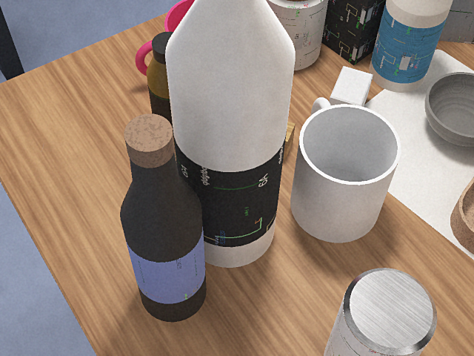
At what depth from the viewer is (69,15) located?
2151mm

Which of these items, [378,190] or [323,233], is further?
[323,233]

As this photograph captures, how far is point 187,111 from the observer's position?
17.24 inches

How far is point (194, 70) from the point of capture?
1.347ft

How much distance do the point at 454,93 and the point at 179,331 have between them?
1.289ft

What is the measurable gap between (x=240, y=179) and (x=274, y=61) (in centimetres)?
10.7

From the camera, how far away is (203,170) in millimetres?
484

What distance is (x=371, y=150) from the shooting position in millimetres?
619

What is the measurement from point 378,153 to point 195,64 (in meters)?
0.262

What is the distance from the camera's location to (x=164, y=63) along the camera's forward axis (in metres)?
0.597

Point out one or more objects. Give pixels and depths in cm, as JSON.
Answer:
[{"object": "can", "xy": [383, 317], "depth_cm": 45.0}, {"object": "bottle", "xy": [162, 224], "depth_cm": 44.8}]

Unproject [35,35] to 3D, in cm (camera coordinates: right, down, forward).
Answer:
(-65.1, -46.1, 209.7)

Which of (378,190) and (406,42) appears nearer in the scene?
(378,190)

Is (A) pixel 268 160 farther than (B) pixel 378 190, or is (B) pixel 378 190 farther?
(B) pixel 378 190

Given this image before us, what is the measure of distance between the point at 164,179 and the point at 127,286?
0.674 ft

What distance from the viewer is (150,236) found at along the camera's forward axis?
455mm

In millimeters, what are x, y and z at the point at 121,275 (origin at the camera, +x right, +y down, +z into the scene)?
(-107, 90, 599)

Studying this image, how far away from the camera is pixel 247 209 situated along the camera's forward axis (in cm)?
52.5
